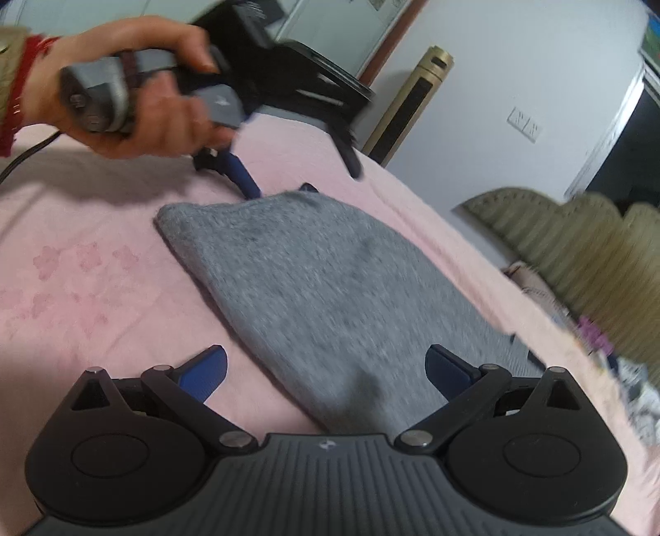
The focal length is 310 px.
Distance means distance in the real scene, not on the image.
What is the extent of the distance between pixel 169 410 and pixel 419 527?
60mm

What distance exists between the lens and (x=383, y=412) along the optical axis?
15.8 centimetres

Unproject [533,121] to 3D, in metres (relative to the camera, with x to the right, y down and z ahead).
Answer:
(1.004, -0.762, 1.125)

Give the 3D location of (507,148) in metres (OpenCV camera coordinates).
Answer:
(0.868, -0.624, 1.224)

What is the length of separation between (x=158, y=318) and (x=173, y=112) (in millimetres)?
111

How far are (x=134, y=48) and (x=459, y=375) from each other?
0.225m

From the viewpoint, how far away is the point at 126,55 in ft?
0.344

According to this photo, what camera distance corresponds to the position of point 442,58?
101.8cm

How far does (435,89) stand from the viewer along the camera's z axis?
1117 millimetres

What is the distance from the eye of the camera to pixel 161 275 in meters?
0.146

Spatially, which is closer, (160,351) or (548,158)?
(160,351)

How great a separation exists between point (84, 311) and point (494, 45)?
5.866ft

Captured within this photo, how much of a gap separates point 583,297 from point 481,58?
1.346 metres

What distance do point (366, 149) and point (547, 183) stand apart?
92.4cm

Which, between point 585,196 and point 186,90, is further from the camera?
point 585,196

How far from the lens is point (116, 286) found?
0.124m

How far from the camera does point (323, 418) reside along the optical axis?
0.137 m

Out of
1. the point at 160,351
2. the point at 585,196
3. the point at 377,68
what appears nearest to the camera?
the point at 160,351

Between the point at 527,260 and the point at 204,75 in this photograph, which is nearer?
the point at 204,75

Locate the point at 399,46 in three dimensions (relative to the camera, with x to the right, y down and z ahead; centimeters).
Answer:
(36.6, -119.7, 124.7)

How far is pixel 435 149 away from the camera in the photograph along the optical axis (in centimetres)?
136.7

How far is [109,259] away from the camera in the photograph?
133mm

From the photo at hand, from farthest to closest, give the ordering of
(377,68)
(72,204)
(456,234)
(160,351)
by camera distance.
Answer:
(377,68) > (456,234) > (72,204) > (160,351)
